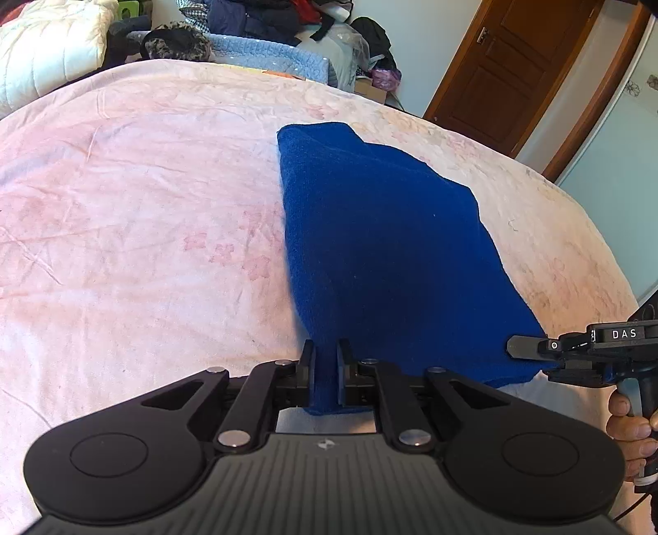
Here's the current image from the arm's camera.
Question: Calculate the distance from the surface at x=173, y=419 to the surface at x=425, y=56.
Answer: 2325 mm.

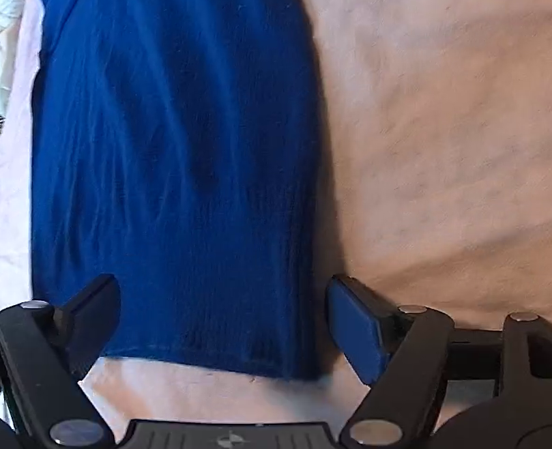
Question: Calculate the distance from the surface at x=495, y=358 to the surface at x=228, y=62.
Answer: 163 mm.

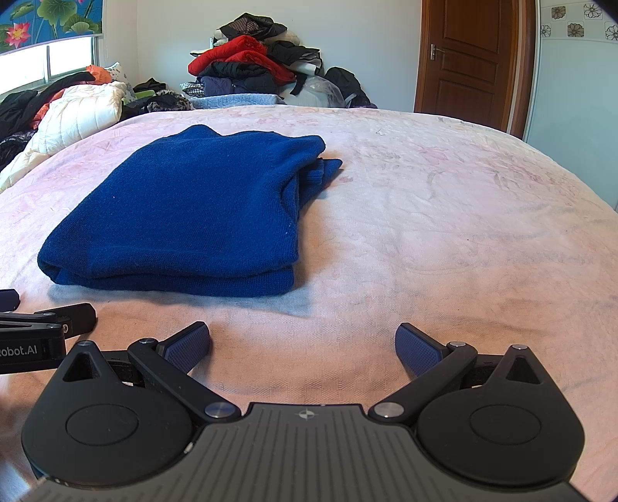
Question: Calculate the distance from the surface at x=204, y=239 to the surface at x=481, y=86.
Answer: 2620 mm.

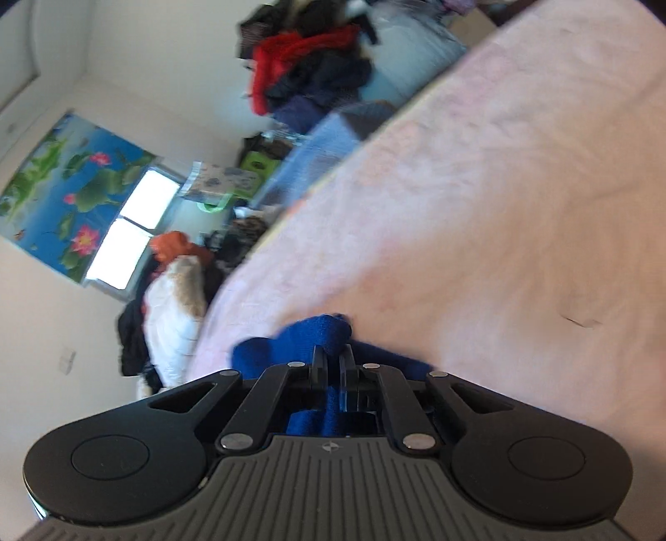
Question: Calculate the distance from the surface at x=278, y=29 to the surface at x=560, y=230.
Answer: 1609 mm.

